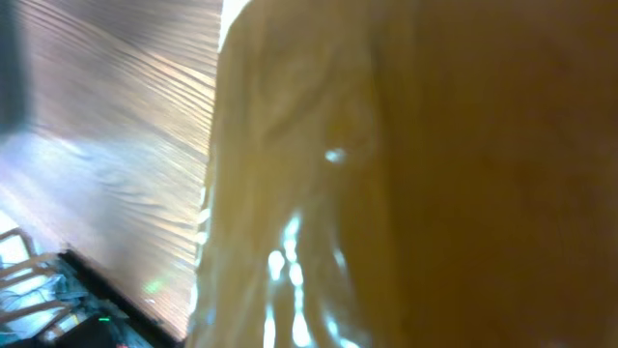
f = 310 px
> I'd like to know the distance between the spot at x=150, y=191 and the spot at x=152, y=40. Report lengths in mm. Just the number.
166
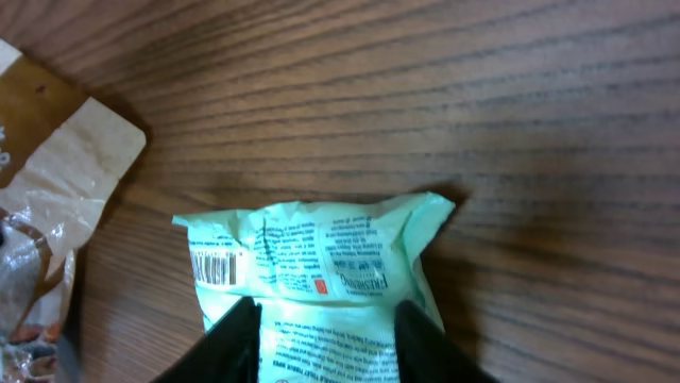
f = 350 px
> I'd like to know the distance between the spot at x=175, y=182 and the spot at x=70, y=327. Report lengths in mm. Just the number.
161
